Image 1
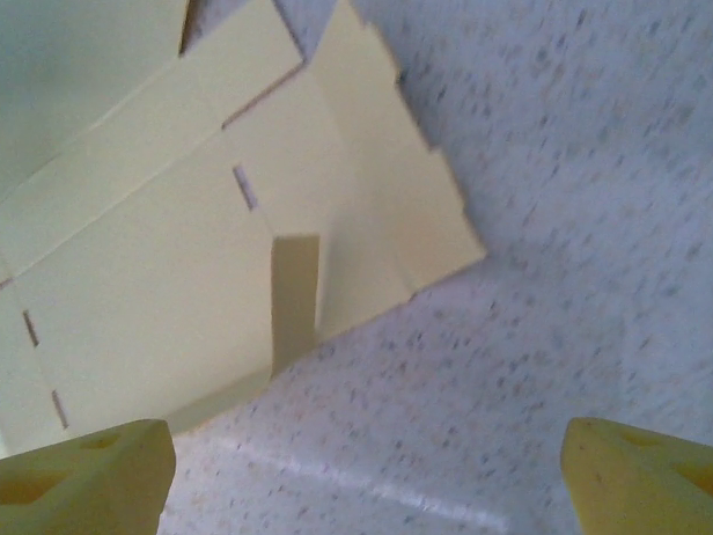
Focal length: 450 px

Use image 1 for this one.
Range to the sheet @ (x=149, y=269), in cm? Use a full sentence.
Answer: Measured from the camera, the sheet @ (x=149, y=269) is 20.9 centimeters away.
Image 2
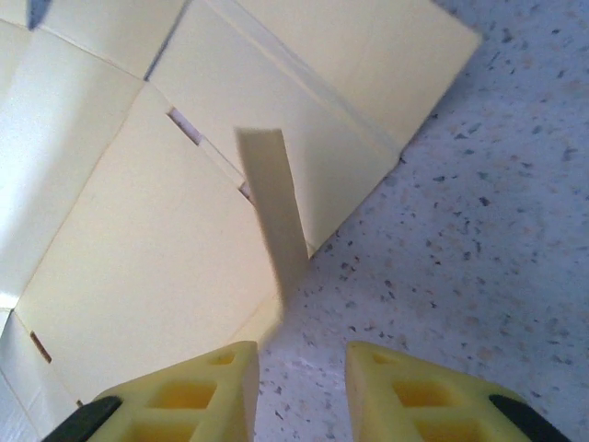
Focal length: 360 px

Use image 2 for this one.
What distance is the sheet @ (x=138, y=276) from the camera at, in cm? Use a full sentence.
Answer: Measured from the camera, the sheet @ (x=138, y=276) is 16.1 centimeters away.
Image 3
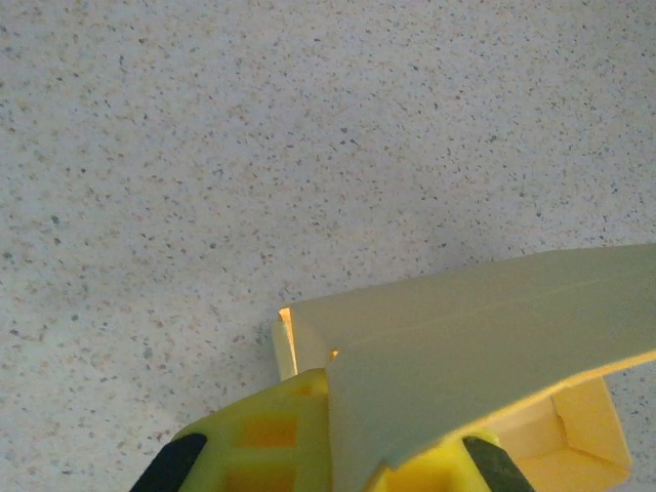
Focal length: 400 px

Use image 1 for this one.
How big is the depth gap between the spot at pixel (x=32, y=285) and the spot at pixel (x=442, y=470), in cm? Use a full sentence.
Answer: Taking the spot at pixel (x=442, y=470) as the reference, the spot at pixel (x=32, y=285) is farther away by 7.0 centimeters.
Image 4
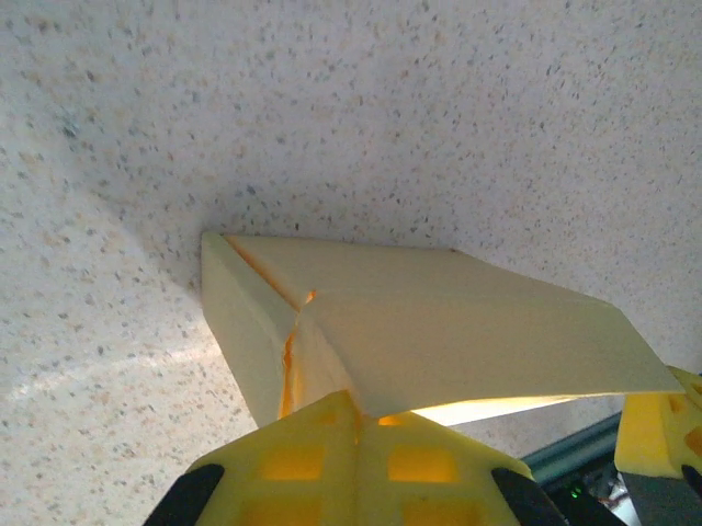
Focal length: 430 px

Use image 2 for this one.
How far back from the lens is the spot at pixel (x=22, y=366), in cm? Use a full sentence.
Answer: The estimated depth of the spot at pixel (x=22, y=366) from the camera is 20.4 centimeters.
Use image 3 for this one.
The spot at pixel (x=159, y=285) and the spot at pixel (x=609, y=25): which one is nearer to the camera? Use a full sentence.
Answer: From the camera's viewpoint, the closer of the spot at pixel (x=159, y=285) and the spot at pixel (x=609, y=25) is the spot at pixel (x=159, y=285).
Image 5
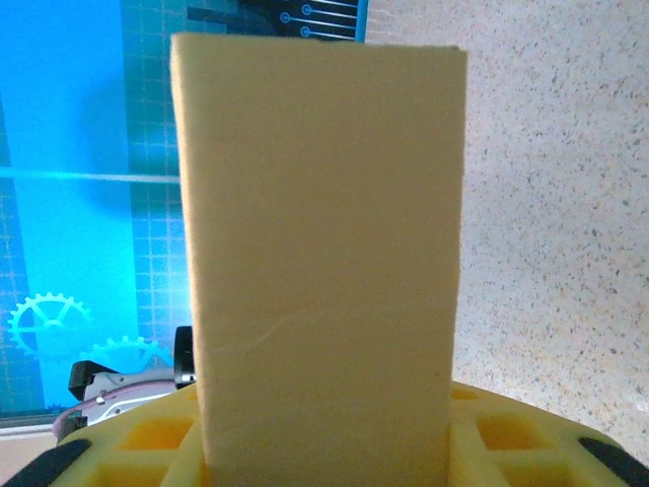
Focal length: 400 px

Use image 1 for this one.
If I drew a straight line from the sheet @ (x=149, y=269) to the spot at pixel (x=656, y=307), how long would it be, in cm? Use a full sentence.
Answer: In the real scene, the sheet @ (x=149, y=269) and the spot at pixel (x=656, y=307) are separated by 20.2 centimeters, point to point.
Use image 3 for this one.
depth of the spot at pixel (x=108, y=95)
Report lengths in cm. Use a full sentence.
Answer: The estimated depth of the spot at pixel (x=108, y=95) from the camera is 22.7 centimeters.
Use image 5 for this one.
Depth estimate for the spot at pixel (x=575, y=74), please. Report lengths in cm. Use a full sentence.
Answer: The spot at pixel (x=575, y=74) appears at a camera distance of 27.1 centimeters.
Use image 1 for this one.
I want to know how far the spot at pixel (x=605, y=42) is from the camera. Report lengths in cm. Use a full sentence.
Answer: The range from the camera to the spot at pixel (x=605, y=42) is 14.7 centimeters.
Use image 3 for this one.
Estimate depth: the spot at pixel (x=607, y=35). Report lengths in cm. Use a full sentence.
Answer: Along the camera's viewing axis, the spot at pixel (x=607, y=35) is 33.8 centimeters out.
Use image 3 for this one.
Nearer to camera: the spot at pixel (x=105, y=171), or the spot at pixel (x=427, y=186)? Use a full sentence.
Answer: Between the spot at pixel (x=105, y=171) and the spot at pixel (x=427, y=186), the one closer to the camera is the spot at pixel (x=105, y=171).
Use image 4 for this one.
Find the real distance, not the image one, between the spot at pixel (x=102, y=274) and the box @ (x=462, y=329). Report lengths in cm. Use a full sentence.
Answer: The Euclidean distance from the spot at pixel (x=102, y=274) to the box @ (x=462, y=329) measures 14.8 centimeters.
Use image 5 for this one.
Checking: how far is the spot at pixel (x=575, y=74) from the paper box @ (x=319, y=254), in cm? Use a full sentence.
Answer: Taking depth into account, the spot at pixel (x=575, y=74) and the paper box @ (x=319, y=254) are 30.0 centimeters apart.
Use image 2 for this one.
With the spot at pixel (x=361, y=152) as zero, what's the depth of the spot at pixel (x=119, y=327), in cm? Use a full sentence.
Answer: Subtracting the depth of the spot at pixel (x=361, y=152) from that of the spot at pixel (x=119, y=327) gives 5.3 centimeters.
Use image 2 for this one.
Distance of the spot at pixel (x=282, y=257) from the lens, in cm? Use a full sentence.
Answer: By my estimate, the spot at pixel (x=282, y=257) is 10.4 centimeters from the camera.
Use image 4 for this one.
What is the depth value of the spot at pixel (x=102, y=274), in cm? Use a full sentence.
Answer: The spot at pixel (x=102, y=274) has a depth from the camera of 17.8 centimeters.
